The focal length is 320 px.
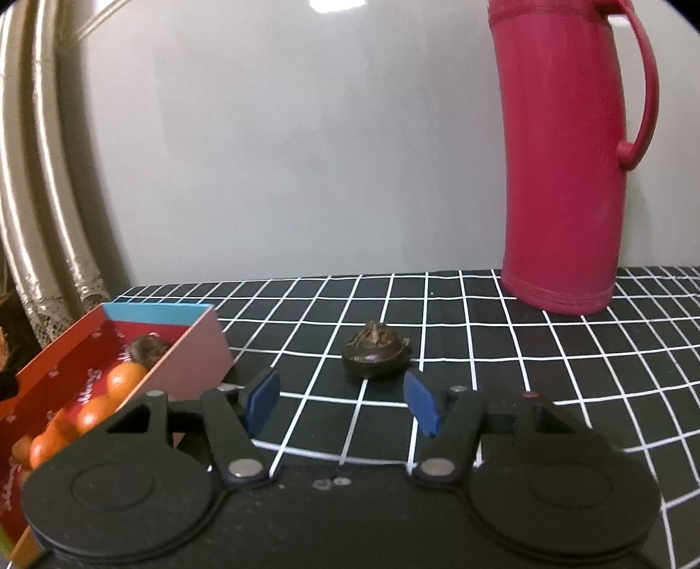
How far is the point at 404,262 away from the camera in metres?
0.40

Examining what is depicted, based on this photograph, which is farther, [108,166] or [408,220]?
[108,166]

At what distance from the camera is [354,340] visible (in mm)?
233

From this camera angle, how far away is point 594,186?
194mm

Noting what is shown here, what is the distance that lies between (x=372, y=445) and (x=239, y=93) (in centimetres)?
41.5

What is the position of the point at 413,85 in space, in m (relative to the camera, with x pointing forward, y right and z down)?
(0.299, 0.077, -0.234)

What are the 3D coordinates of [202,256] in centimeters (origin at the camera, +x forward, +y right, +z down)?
(46.8, -21.9, -6.2)

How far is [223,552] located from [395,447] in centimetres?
15.4

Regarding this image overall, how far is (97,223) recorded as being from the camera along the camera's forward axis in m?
0.49

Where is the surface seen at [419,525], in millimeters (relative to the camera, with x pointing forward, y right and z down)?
(42, 12, 36)

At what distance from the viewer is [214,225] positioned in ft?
1.44

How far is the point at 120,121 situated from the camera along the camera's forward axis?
15.30 inches

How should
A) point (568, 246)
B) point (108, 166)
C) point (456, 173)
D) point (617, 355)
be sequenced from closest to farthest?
point (617, 355), point (568, 246), point (456, 173), point (108, 166)

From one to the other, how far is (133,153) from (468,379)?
0.56m

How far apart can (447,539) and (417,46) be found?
400 millimetres

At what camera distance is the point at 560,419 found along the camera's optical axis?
0.07 metres

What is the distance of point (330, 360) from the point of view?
252 millimetres

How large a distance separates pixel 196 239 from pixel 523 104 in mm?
458

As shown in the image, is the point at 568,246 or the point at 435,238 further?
the point at 435,238

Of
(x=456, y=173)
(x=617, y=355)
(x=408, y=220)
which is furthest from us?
(x=408, y=220)

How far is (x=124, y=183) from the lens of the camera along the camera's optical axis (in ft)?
1.46

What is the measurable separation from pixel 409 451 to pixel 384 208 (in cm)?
28.1

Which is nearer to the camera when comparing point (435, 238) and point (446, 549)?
point (446, 549)
